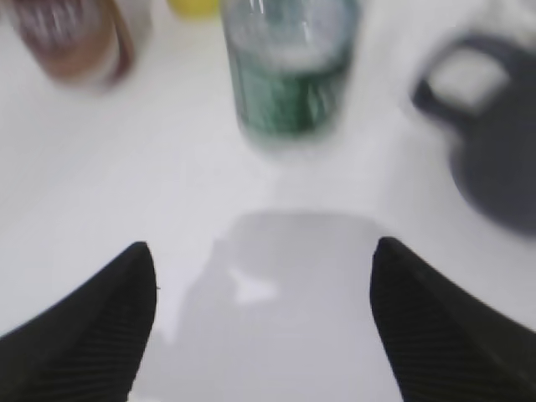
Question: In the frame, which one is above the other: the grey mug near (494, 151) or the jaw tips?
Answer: the grey mug near (494, 151)

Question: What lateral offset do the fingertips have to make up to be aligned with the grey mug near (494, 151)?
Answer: 10.0 centimeters right

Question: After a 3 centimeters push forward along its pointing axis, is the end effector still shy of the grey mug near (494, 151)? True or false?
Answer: true

